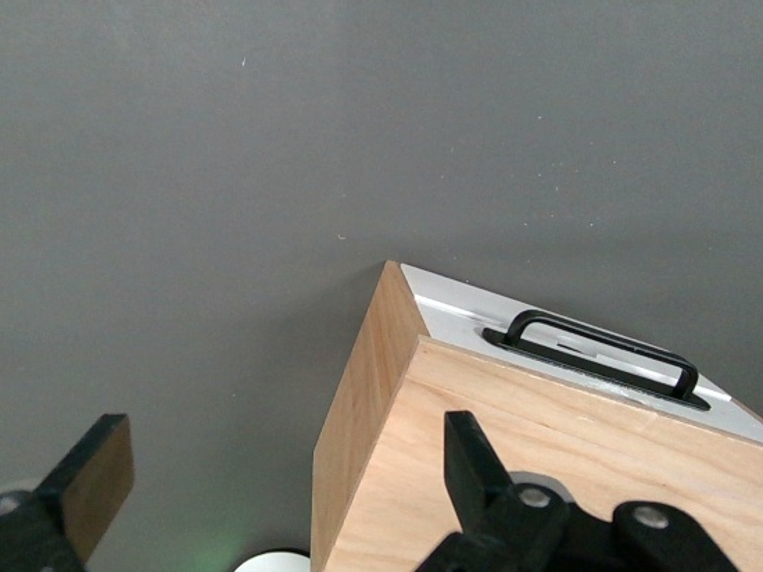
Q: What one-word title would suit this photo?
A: Woodwork
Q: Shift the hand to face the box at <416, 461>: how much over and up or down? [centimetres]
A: 8.1 to the right and 12.2 down
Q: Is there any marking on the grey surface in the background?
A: Yes, it has small pale specks scattered over it.
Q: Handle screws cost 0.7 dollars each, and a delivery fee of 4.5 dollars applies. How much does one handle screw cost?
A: Each handle screw costs 0.7 dollars.
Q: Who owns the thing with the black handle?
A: Can't tell from the photo.
